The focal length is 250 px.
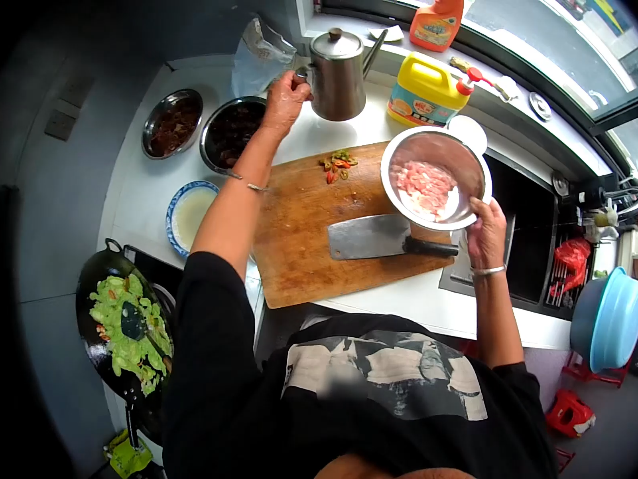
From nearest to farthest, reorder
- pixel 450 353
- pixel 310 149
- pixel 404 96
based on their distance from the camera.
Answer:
pixel 450 353, pixel 404 96, pixel 310 149

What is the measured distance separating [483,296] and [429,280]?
20.5cm

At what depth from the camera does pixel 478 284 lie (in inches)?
12.88

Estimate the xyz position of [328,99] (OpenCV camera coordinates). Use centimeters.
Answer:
(1.5, -26.4, 40.7)

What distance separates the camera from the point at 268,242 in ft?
1.723

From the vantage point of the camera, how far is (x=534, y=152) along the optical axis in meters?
0.462

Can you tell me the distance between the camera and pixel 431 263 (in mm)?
516

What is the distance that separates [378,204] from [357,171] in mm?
87

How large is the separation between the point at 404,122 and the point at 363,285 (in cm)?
39.5

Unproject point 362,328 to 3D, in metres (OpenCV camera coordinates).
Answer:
(0.078, 0.162, 0.424)

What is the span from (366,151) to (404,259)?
0.257 meters

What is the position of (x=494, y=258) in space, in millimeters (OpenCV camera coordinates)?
(263, 25, 300)

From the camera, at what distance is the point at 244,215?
0.318 metres

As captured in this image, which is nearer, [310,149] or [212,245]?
[212,245]

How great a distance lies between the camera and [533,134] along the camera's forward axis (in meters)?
0.434

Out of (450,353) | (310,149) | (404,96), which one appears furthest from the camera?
(310,149)

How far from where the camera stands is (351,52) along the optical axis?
11.30 inches

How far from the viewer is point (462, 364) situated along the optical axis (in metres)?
0.237

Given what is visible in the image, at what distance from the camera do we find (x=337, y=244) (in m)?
0.521

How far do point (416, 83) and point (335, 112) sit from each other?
0.174 metres

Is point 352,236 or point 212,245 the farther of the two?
point 352,236

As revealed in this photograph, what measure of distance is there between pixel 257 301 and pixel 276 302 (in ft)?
0.173
